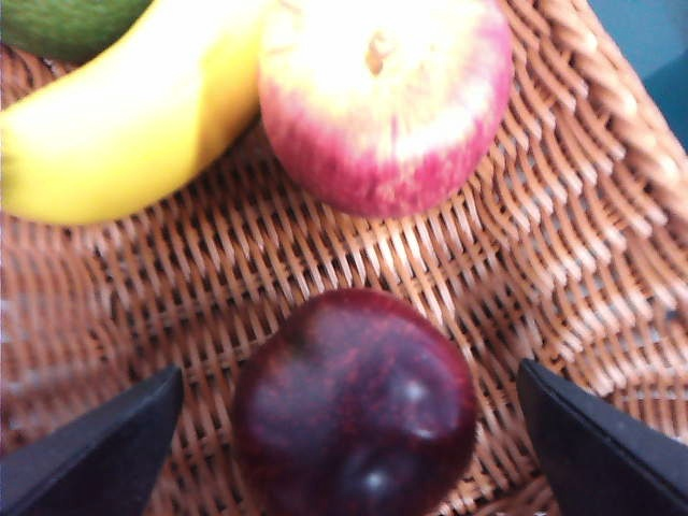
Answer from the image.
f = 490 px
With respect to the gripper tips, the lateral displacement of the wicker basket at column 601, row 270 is 7.3 cm right.
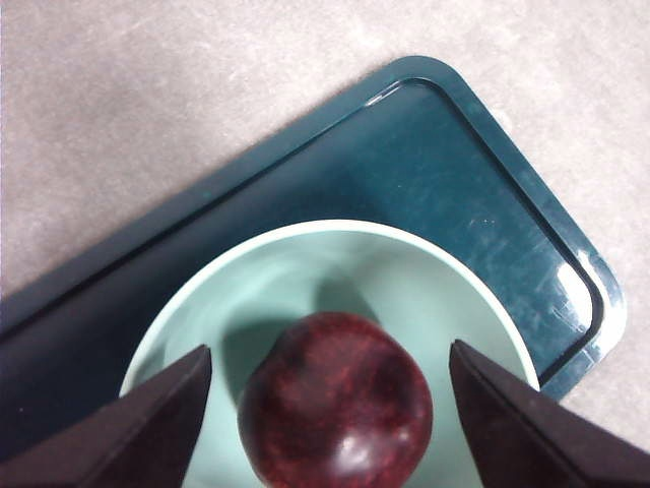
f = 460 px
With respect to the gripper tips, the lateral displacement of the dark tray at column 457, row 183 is 5.7 cm right.
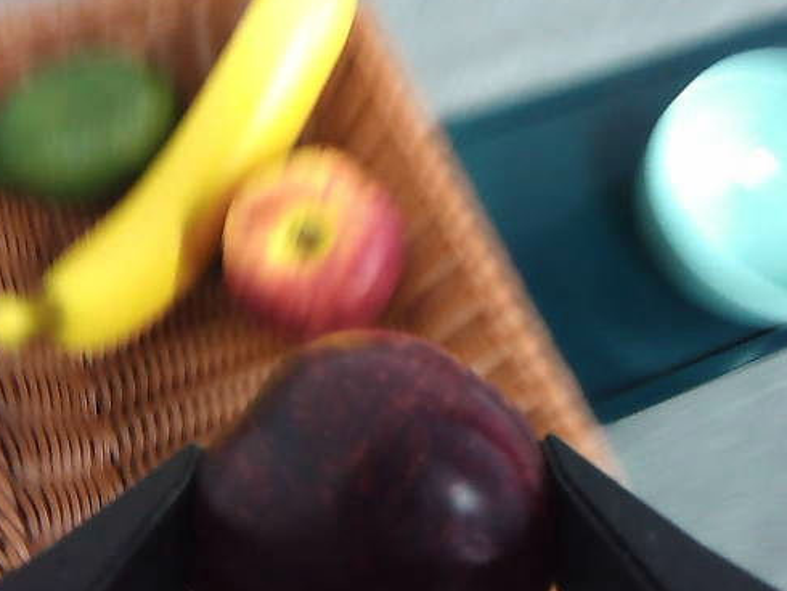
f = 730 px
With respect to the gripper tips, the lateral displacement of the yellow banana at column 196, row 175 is 7.1 cm left.
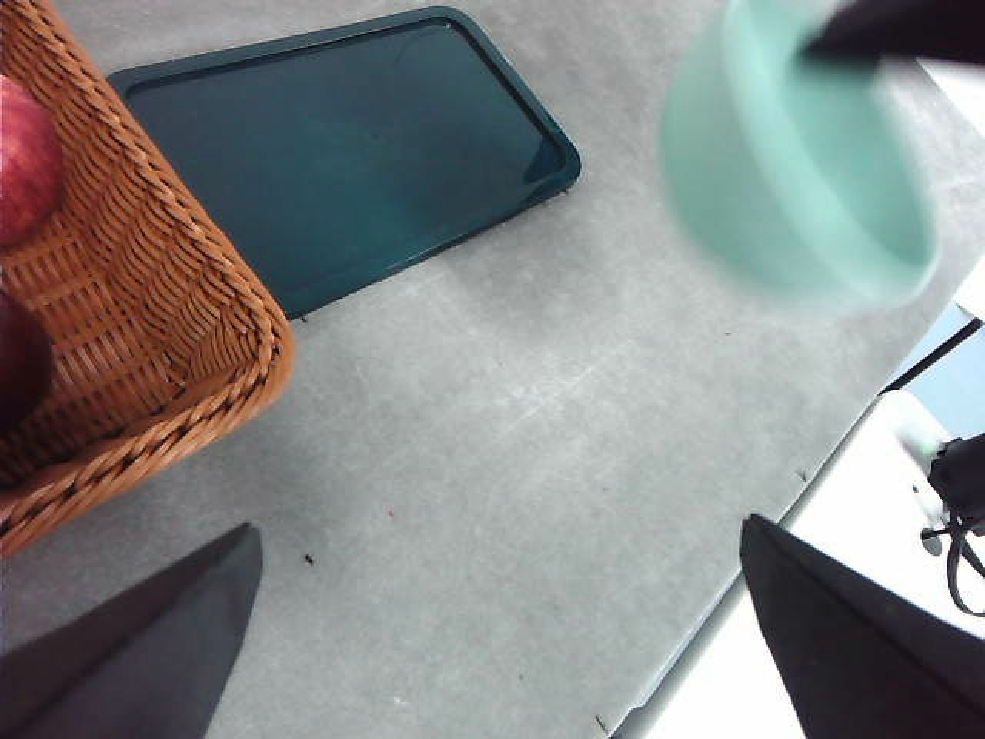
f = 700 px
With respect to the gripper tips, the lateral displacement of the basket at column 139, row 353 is 16.4 cm left.
